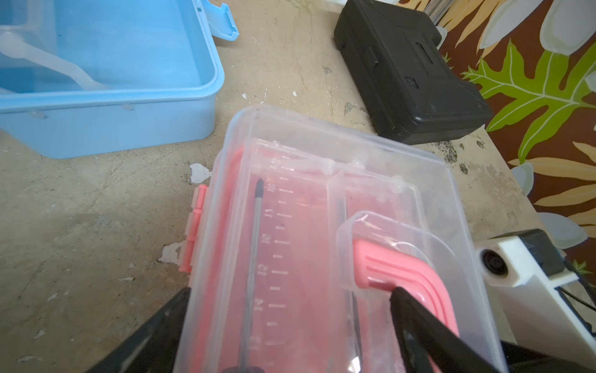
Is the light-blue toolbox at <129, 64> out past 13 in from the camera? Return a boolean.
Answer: false
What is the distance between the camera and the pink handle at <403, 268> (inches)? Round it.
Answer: 4 in
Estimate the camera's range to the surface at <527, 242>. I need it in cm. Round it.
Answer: 15 cm
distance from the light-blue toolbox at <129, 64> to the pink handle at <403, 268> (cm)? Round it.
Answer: 31 cm
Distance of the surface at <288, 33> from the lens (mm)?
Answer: 344 mm
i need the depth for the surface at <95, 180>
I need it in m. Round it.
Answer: 0.18 m
